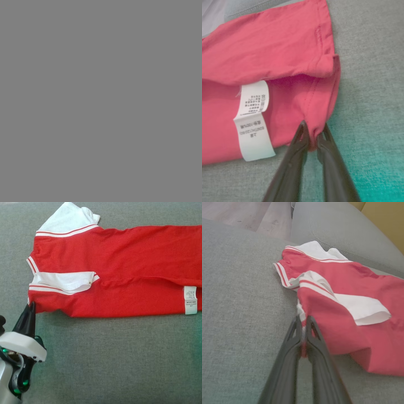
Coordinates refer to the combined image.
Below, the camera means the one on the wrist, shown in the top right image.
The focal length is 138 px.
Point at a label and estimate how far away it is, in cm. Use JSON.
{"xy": [253, 120], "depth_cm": 10.1}
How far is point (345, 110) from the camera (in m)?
0.11
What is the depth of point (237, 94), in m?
0.13
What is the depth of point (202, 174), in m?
0.11
